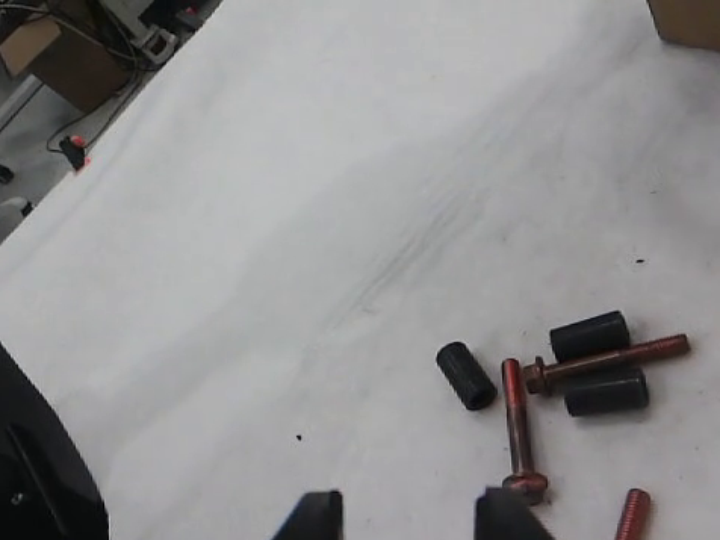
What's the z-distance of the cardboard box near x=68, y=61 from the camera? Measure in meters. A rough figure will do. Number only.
2.1
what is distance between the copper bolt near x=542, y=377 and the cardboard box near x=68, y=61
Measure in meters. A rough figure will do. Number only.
2.2
